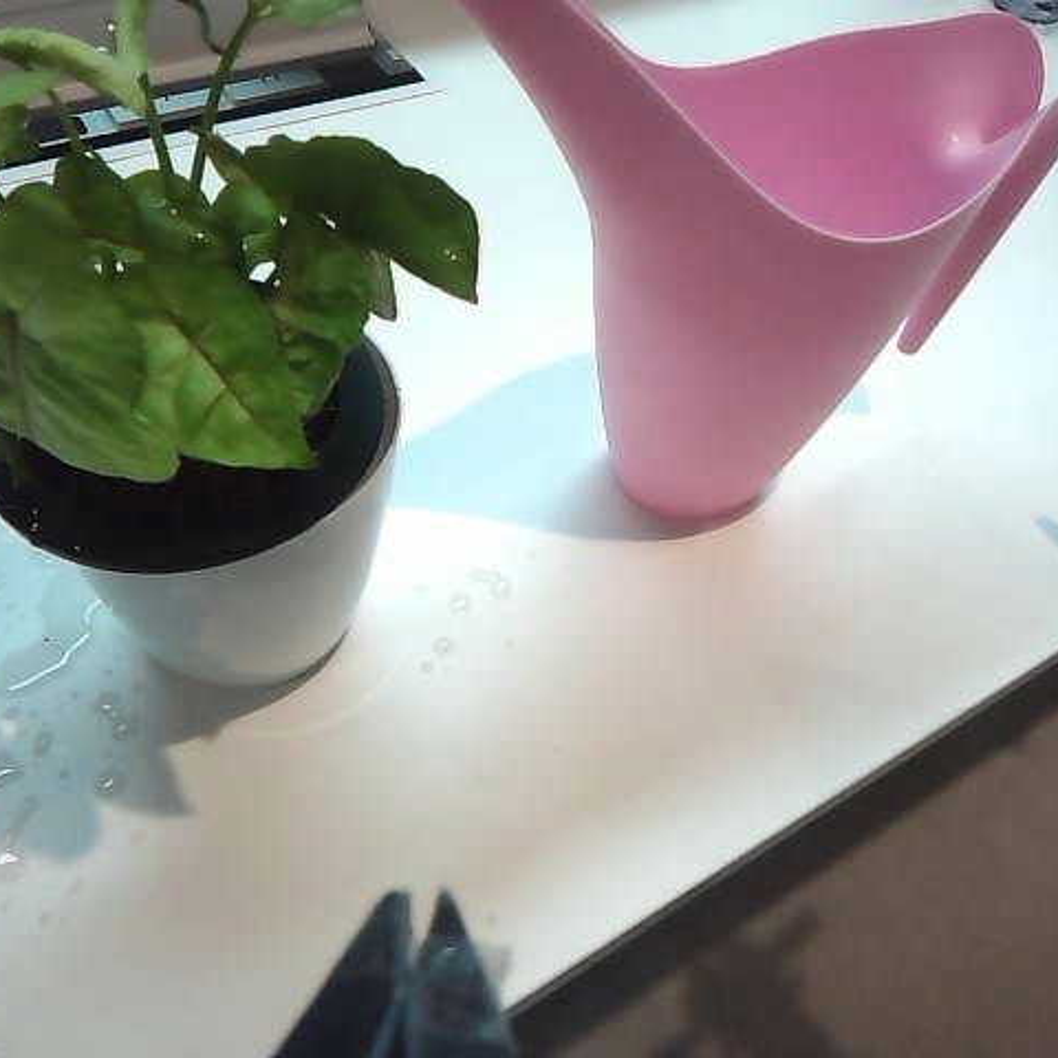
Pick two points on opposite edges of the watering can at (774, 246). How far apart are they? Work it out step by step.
True size ≈ 18.6 cm
Edge pixels: (768, 486), (780, 52)
Size in pixels = √((780 − 768)² + (486 − 52)²) = 434 px
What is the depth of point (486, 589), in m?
0.463
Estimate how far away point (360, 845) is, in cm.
38.5
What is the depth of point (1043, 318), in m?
0.635
